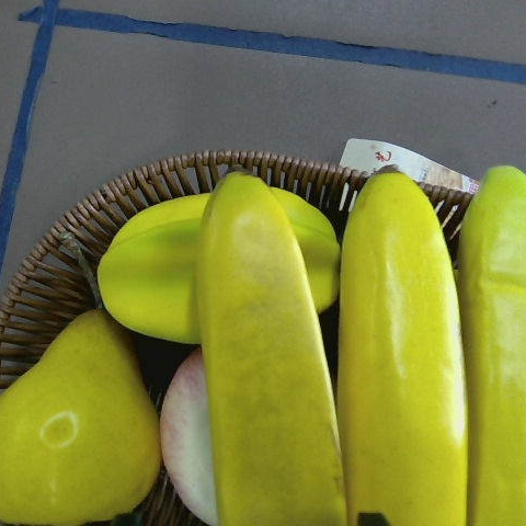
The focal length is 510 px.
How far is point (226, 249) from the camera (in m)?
0.16
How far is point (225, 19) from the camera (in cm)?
27.5
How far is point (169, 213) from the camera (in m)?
0.20
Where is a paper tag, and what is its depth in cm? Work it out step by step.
Location: (364, 153)
Edges: (344, 150), (462, 174)
Span in pixels = sqrt((462 - 344)^2 + (174 - 150)^2) = 120 px
Actual span ≈ 5.9 cm
Distance from the camera = focal length * actual span / span in pixels = 510 * 5.9 / 120 = 25.1 cm
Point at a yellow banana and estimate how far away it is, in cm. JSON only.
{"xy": [402, 410], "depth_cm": 15.3}
